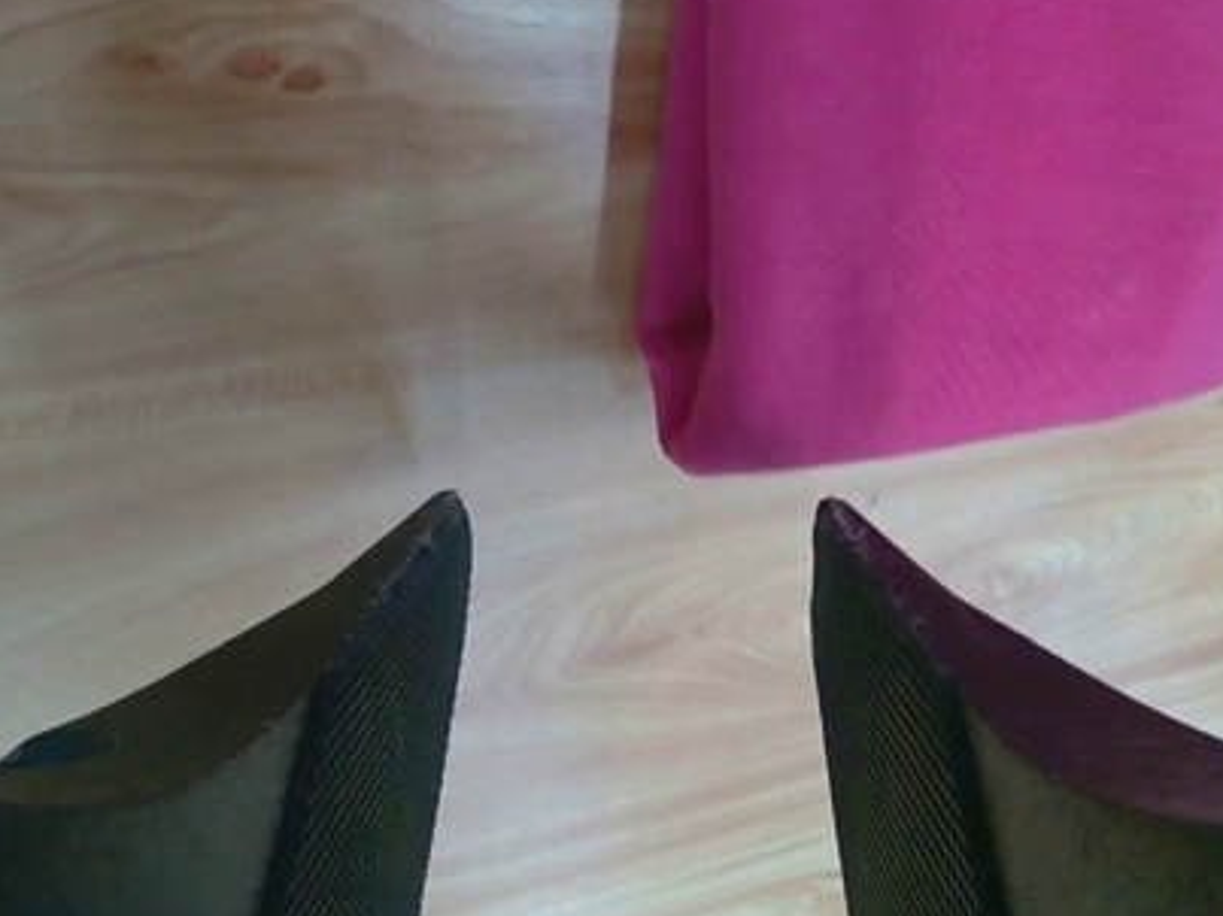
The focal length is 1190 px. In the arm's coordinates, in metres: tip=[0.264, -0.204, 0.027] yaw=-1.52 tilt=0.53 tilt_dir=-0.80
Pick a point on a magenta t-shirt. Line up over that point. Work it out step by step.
Magenta t-shirt: at (1133, 40)
Going straight down, the gripper lands at: (574, 446)
Offset right in the image ≈ 0.065 m
Offset up in the image ≈ 0.057 m
Image right, in the arm's axes = (cos(yaw), sin(yaw)) = (cos(-1.52), sin(-1.52)) = (0.051, -0.999)
Image up, in the arm's axes = (-sin(yaw), cos(yaw)) = (0.999, 0.051)
Move = offset right * image right + offset up * image up = 0.065 * (0.051, -0.999) + 0.057 * (0.999, 0.051) = (0.060, -0.062) m
Target = tip + move = (0.264, -0.204) + (0.060, -0.062) = (0.324, -0.266) m
Length of the move = sqrt(0.060^2 + (-0.062)^2) = 0.086 m
Lined up before moving (within 0.02 m)? 0.086 >= 0.02, so no
